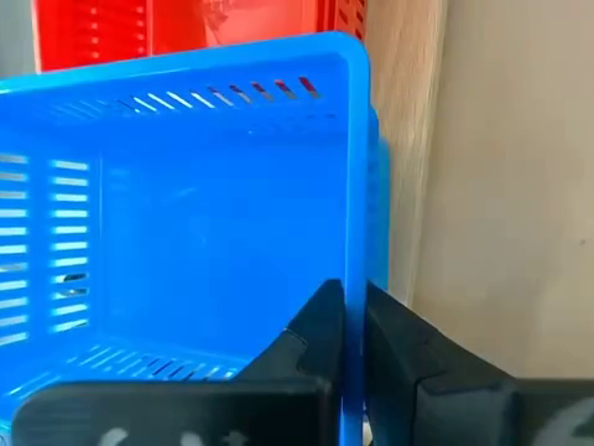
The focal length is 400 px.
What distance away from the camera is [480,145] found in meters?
0.214

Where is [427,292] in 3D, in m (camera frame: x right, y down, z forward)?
(0.080, 0.043, 0.242)

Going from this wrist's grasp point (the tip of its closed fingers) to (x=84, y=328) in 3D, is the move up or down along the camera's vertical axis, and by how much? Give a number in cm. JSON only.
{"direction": "down", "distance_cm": 3.6}

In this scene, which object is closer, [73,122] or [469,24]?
[73,122]

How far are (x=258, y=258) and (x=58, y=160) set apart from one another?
111 mm

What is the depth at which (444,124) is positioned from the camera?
22.1cm

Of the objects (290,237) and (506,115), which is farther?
(506,115)

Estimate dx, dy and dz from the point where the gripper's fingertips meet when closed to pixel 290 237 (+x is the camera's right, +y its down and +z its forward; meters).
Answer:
(-0.017, -0.014, 0.067)

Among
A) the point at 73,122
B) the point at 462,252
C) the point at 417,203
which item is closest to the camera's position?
the point at 73,122

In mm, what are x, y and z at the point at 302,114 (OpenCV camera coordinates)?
(2, -37, 138)

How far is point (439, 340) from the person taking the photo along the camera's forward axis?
0.070 m

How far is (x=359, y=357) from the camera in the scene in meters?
0.089

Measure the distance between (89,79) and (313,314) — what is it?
0.101 m

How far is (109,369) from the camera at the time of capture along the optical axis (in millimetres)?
189

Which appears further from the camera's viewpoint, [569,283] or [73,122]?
[569,283]

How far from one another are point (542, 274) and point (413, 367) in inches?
7.31

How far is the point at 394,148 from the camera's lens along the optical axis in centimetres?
19.3

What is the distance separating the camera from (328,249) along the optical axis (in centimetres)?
16.8

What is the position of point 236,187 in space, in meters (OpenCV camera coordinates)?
(-0.027, -0.016, 0.186)

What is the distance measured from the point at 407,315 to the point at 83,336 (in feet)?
0.634

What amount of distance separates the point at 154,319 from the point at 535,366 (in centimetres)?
20.9

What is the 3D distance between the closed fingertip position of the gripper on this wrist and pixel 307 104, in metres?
0.063

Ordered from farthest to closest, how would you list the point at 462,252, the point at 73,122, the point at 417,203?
the point at 462,252 > the point at 417,203 > the point at 73,122

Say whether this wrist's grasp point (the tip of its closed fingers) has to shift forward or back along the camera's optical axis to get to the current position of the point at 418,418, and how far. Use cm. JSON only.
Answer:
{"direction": "back", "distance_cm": 5.3}

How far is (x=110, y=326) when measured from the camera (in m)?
0.217

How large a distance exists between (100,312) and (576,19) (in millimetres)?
280

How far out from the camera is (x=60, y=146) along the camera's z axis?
19.9cm
